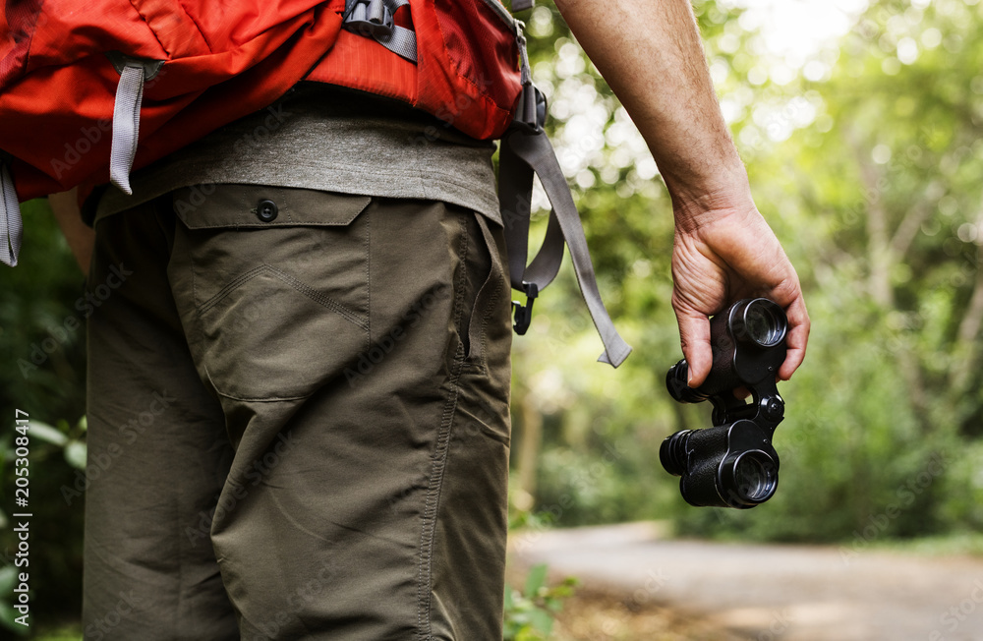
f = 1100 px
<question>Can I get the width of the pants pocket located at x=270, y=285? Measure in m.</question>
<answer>Probably around 0.155 metres.</answer>
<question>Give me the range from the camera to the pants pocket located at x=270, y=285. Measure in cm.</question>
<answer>The pants pocket located at x=270, y=285 sits about 87.5 centimetres away.</answer>
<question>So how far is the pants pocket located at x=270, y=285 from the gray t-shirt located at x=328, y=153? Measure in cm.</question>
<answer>That's roughly 12.0 centimetres.</answer>
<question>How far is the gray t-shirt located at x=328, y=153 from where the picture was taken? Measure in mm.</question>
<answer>Its depth is about 900 millimetres.</answer>
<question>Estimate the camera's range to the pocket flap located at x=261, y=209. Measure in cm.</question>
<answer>Roughly 88.7 centimetres.</answer>
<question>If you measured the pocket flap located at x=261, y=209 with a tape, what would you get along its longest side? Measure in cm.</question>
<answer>around 15.8 centimetres</answer>
